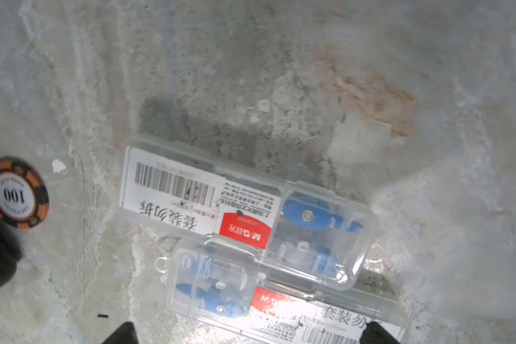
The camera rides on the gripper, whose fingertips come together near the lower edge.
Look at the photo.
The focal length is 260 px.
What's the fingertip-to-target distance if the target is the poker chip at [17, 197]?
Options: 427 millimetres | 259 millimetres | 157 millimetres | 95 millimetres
157 millimetres
